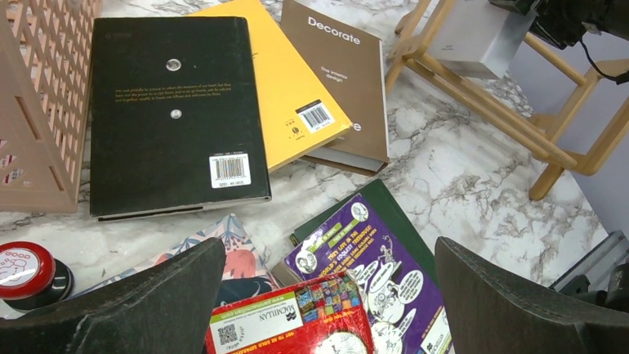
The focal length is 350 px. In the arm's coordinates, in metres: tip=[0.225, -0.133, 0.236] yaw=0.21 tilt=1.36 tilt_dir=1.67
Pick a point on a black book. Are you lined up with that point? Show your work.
Black book: at (177, 159)
Where the gripper would land, going straight down: (245, 305)
Error right in the picture ≈ -0.070 m
Error up in the picture ≈ 0.131 m
Picture right, in the arm's axes = (cos(yaw), sin(yaw)) = (cos(0.21), sin(0.21)) = (0.978, 0.208)
Picture up, in the arm's axes = (-sin(yaw), cos(yaw)) = (-0.208, 0.978)
Move = error right × picture right + error up × picture up = -0.070 × (0.978, 0.208) + 0.131 × (-0.208, 0.978) = (-0.096, 0.114) m
Target = tip + move = (0.225, -0.133) + (-0.096, 0.114) = (0.129, -0.019) m
Distance to move = √((-0.096)² + 0.114²) = 0.149 m
Lined up (within 0.02 m)? 0.149 ≥ 0.02, so no
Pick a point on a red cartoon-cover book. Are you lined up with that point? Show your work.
Red cartoon-cover book: at (290, 345)
Where the gripper would land, going straight down: (245, 305)
Error right in the picture ≈ 0.038 m
Error up in the picture ≈ -0.028 m
Picture right, in the arm's axes = (cos(yaw), sin(yaw)) = (cos(0.21), sin(0.21)) = (0.978, 0.208)
Picture up, in the arm's axes = (-sin(yaw), cos(yaw)) = (-0.208, 0.978)
Move = error right × picture right + error up × picture up = 0.038 × (0.978, 0.208) + (-0.028) × (-0.208, 0.978) = (0.043, -0.019) m
Target = tip + move = (0.225, -0.133) + (0.043, -0.019) = (0.268, -0.152) m
Distance to move = √(0.043² + (-0.019)²) = 0.047 m
Lined up (within 0.02 m)? 0.047 ≥ 0.02, so no
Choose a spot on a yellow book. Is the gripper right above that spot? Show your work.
Yellow book: at (305, 120)
Where the gripper would land, going straight down: (245, 305)
Error right in the picture ≈ 0.043 m
Error up in the picture ≈ 0.200 m
Picture right, in the arm's axes = (cos(yaw), sin(yaw)) = (cos(0.21), sin(0.21)) = (0.978, 0.208)
Picture up, in the arm's axes = (-sin(yaw), cos(yaw)) = (-0.208, 0.978)
Move = error right × picture right + error up × picture up = 0.043 × (0.978, 0.208) + 0.200 × (-0.208, 0.978) = (0.000, 0.205) m
Target = tip + move = (0.225, -0.133) + (0.000, 0.205) = (0.225, 0.072) m
Distance to move = √(0.000² + 0.205²) = 0.205 m
Lined up (within 0.02 m)? 0.205 ≥ 0.02, so no
